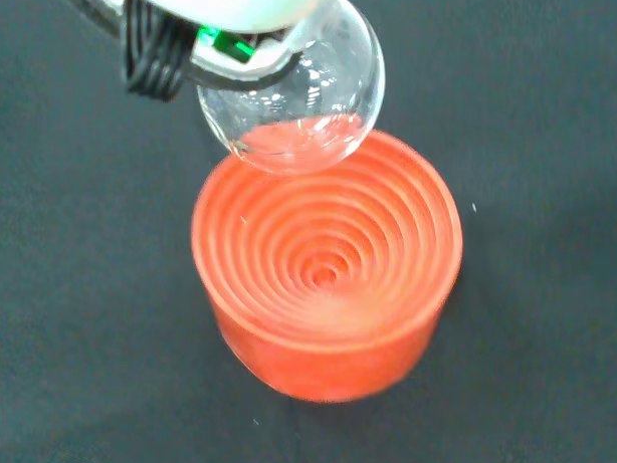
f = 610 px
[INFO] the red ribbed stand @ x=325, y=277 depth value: 23.3 centimeters
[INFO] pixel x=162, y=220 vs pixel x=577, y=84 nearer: Pixel x=162, y=220
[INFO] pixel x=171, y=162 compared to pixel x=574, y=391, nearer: Pixel x=574, y=391
